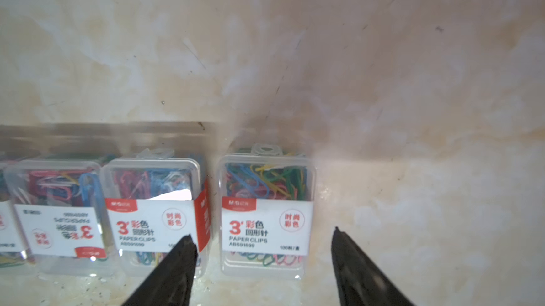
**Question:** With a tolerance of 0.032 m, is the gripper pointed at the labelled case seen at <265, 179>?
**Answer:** yes

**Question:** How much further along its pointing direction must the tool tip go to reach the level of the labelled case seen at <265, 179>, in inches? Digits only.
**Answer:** 1.0

